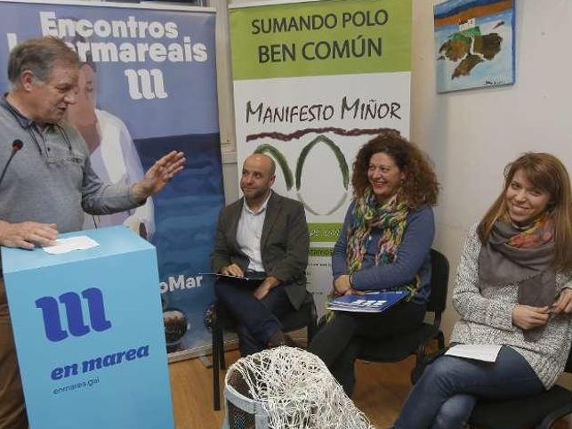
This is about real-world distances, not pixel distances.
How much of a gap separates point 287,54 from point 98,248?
1.71 metres

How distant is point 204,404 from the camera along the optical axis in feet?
7.37

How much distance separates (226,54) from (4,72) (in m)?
1.26

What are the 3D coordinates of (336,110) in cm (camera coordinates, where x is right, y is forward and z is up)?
(28, 251, 57)

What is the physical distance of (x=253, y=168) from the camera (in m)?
2.34

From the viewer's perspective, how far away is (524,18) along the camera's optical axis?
6.56 feet

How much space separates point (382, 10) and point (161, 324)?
2026mm

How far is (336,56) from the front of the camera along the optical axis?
96.7 inches

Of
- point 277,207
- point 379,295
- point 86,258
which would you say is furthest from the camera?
point 277,207

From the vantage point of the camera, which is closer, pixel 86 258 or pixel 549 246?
pixel 86 258

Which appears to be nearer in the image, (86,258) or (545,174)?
(86,258)

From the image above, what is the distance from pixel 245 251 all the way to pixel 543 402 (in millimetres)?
1495

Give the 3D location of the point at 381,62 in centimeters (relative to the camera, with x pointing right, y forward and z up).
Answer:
(51, 245, 81)

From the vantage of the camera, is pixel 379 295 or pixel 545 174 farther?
pixel 379 295

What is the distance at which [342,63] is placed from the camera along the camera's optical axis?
2.46 meters

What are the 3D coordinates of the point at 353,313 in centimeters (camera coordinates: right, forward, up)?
(28, 187, -41)

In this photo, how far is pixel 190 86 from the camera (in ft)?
8.20

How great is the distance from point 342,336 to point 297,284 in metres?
0.51

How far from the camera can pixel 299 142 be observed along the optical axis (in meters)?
2.54

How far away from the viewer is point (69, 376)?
3.54ft

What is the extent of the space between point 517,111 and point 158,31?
1.81m

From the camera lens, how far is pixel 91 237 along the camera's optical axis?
126 cm

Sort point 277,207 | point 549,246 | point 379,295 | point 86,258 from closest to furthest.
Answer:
point 86,258, point 549,246, point 379,295, point 277,207
